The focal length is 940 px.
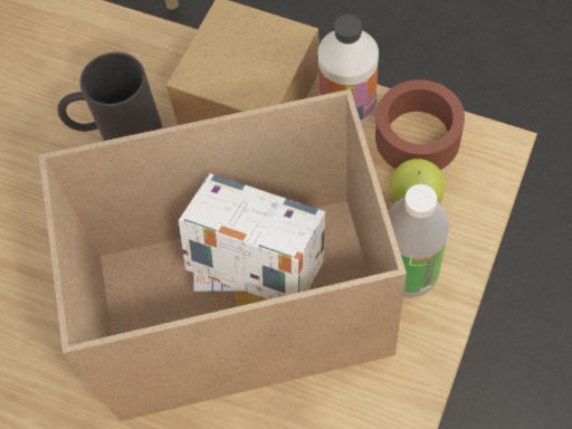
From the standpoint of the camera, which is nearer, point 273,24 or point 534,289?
point 273,24

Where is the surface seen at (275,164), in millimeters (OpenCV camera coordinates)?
(-11, -52, 993)

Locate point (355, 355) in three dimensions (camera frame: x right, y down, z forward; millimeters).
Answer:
(73, 148, 984)

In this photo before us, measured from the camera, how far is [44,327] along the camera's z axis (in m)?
1.053

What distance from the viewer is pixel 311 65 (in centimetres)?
114.1

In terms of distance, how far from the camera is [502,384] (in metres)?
1.761

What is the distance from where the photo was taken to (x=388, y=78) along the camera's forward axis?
82.52 inches

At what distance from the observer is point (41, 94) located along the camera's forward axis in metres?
1.198

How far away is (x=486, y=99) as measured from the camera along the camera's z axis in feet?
6.743

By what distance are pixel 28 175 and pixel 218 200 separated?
0.330 m

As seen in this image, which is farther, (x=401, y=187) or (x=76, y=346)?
(x=401, y=187)

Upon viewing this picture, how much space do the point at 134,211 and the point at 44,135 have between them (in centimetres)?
22.4

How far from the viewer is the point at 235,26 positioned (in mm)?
1124

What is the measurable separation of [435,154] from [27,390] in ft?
1.699

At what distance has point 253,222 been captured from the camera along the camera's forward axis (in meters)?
0.902

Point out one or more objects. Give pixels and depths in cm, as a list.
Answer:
- box (251, 239): 88.9 cm
- bottle (420, 238): 92.7 cm

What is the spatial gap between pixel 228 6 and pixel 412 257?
0.400 metres

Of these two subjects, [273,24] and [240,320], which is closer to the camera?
[240,320]
